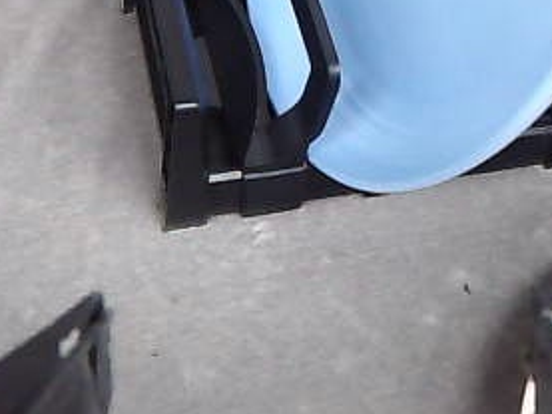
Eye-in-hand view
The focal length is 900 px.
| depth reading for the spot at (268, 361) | 32.7 centimetres |
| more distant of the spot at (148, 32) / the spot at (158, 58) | the spot at (148, 32) |
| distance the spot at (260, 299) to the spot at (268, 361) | 2.3 centimetres |
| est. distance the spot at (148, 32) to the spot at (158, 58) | 6.9 centimetres |
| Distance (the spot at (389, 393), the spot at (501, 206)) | 9.4 centimetres |
